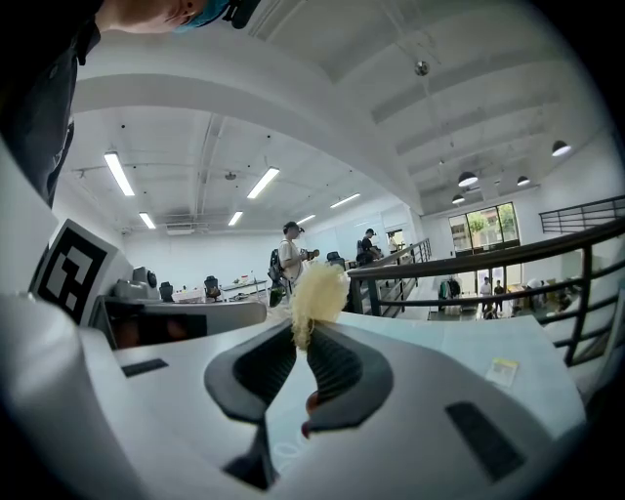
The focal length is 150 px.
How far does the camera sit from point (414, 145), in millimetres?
approx. 2805mm

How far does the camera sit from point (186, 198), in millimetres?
approx. 3714mm

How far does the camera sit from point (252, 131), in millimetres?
approx. 2300mm

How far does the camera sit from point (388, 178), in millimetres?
approx. 2048mm

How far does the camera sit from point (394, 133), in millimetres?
approx. 2541mm

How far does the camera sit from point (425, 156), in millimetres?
approx. 3160mm

